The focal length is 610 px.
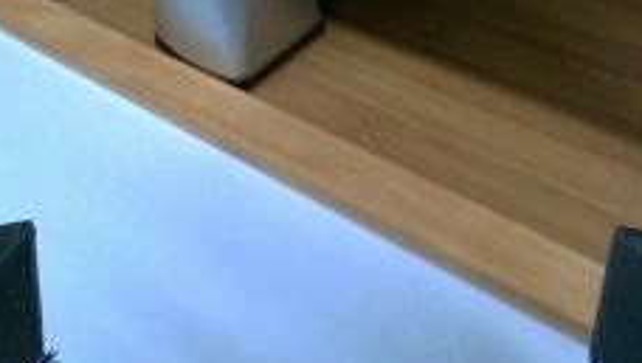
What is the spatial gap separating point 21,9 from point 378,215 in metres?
0.18

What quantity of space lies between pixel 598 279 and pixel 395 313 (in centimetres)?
5.5

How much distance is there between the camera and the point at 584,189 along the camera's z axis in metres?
0.20

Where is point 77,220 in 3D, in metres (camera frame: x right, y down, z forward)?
(-0.081, 0.013, 0.194)

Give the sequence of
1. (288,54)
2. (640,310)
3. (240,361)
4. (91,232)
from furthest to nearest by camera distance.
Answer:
(288,54) > (91,232) > (240,361) > (640,310)

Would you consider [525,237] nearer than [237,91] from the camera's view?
Yes

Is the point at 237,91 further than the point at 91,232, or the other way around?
the point at 237,91

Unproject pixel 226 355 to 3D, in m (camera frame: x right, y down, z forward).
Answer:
(-0.026, 0.049, 0.167)

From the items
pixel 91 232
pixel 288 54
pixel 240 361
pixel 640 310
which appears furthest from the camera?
pixel 288 54

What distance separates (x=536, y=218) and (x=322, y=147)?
0.226 ft

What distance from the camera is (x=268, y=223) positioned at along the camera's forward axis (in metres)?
0.19

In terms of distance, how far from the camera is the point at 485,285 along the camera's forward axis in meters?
0.18

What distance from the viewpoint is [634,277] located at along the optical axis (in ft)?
0.29

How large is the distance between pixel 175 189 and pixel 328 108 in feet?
0.20

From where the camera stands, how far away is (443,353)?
168mm

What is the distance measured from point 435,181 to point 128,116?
4.44 inches

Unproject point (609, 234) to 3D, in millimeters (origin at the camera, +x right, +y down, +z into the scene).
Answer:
(84, 16, 188)

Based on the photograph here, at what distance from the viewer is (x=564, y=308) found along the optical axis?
0.17 metres

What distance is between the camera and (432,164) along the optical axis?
206 millimetres

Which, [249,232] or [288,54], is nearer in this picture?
[249,232]

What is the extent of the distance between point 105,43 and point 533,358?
0.19 meters

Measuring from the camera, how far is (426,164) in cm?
20.6

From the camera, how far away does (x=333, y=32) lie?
0.25 m
